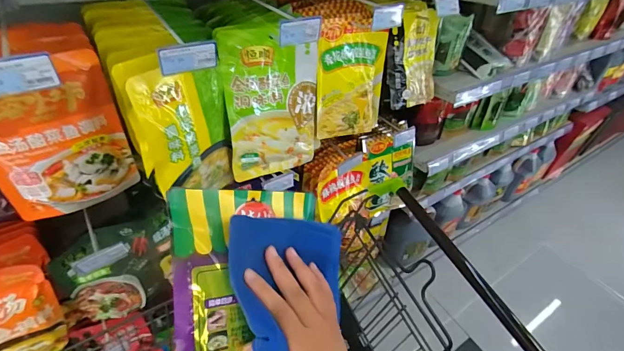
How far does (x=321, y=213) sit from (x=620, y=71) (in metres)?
1.887

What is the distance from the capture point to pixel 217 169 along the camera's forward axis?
2.195 feet

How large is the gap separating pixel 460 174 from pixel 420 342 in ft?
2.794

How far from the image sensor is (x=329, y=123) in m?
0.801

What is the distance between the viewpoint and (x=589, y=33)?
1335 millimetres

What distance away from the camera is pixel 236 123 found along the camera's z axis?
67.6cm

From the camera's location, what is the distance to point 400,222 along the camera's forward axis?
142.9cm

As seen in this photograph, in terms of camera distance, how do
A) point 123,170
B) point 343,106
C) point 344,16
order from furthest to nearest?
point 343,106 > point 344,16 > point 123,170

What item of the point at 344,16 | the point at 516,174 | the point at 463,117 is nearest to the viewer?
the point at 344,16

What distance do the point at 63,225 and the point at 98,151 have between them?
18.55 inches

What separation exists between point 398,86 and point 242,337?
2.291 feet

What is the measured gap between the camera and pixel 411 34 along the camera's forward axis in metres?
0.791

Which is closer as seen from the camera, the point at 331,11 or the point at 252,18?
the point at 252,18

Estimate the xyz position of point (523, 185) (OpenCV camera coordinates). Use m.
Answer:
(1.158, 0.051, 1.838)

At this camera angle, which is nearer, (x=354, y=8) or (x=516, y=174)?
(x=354, y=8)

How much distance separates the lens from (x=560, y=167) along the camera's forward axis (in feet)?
6.784

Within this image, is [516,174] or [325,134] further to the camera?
[516,174]

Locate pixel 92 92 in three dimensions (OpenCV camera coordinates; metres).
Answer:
(-0.339, -0.128, 0.526)

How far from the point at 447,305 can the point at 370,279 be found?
0.982m

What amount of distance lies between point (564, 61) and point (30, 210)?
1581mm

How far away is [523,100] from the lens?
131.2cm

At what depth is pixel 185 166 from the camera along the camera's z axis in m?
0.591

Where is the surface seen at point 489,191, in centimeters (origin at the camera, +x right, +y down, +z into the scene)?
(83.9, 7.5, 159.5)
